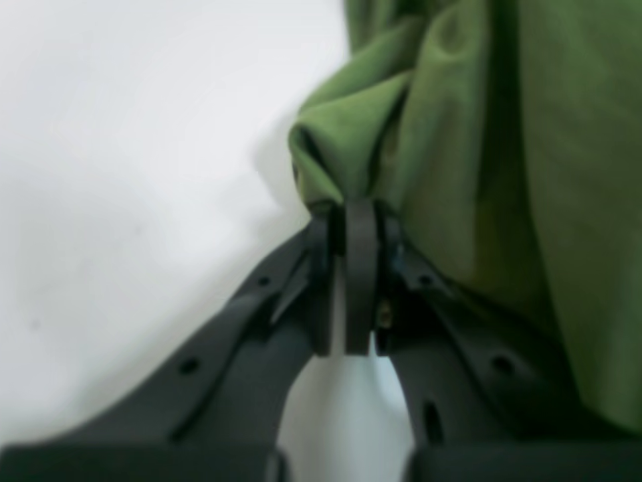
Comparing how far the spot at pixel (263, 195) and the spot at pixel (146, 399) are from the camera, the farther is the spot at pixel (263, 195).
Comparing how far the spot at pixel (407, 186) and the spot at pixel (252, 323) are from the camera, the farther is the spot at pixel (407, 186).
Comparing how far the spot at pixel (146, 411) and the spot at pixel (43, 58) are from the camera, the farther is the spot at pixel (43, 58).
The depth at the spot at pixel (108, 51) is 13.4 cm.
